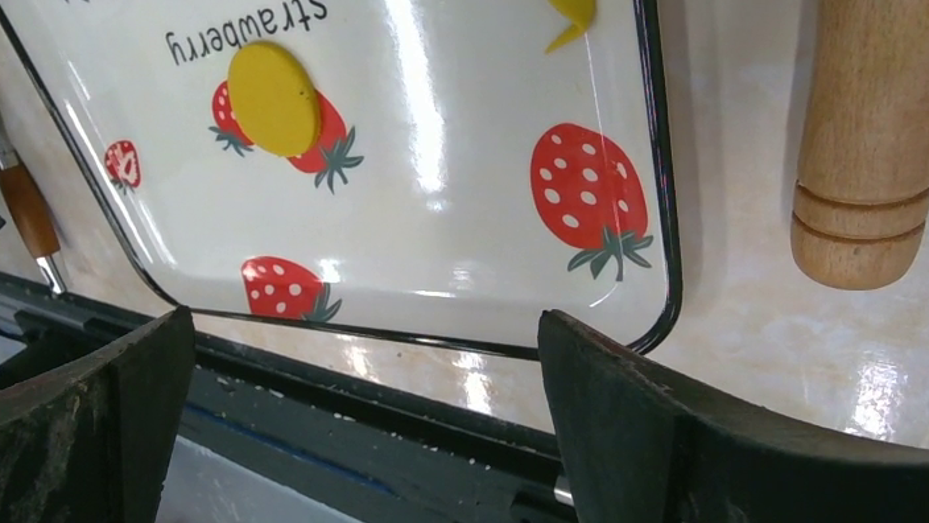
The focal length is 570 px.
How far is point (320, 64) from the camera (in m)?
0.25
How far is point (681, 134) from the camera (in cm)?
18.6
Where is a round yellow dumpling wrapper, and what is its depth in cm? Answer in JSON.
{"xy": [275, 99], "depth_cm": 26.4}
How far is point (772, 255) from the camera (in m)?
0.19
